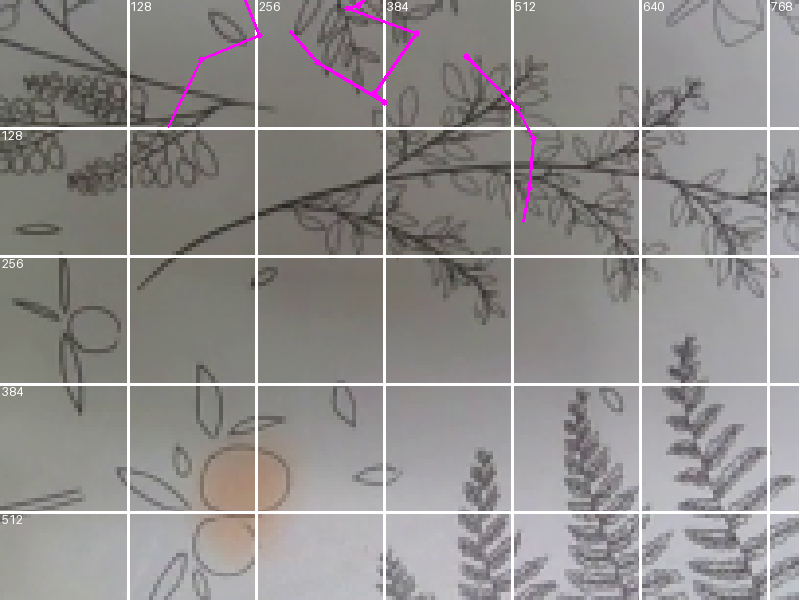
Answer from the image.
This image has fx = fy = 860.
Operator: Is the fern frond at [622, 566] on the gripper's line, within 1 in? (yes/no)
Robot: No.
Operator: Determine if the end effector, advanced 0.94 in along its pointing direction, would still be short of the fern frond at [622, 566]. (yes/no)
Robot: Yes.
